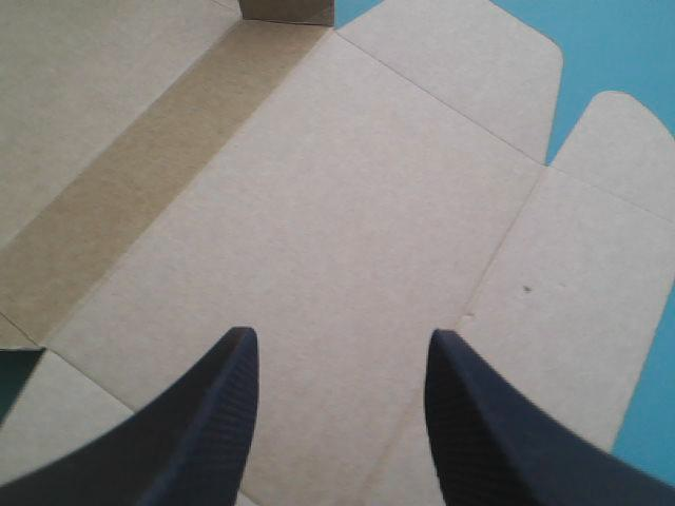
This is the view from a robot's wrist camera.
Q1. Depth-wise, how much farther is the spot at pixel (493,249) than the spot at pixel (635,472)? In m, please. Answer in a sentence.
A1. Depth-wise, the spot at pixel (493,249) exceeds the spot at pixel (635,472) by 0.250 m.

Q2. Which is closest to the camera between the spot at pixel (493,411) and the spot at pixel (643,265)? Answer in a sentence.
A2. Between the spot at pixel (493,411) and the spot at pixel (643,265), the one that comes first in depth is the spot at pixel (493,411).

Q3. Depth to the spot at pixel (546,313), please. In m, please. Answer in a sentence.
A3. In camera coordinates, the spot at pixel (546,313) has a depth of 0.314 m.

